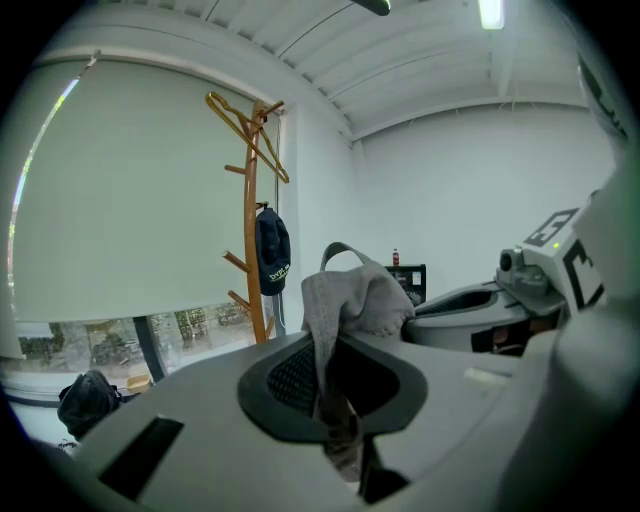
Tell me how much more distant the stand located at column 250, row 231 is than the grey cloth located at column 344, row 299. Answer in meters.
roughly 0.257 m
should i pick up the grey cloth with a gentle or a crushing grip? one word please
gentle
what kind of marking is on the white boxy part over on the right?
bold black and white blocky marker patterns
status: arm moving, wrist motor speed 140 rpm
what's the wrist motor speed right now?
the wrist motor speed is 140 rpm.
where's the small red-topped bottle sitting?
it's on top of the black box-like thing by the back wall.
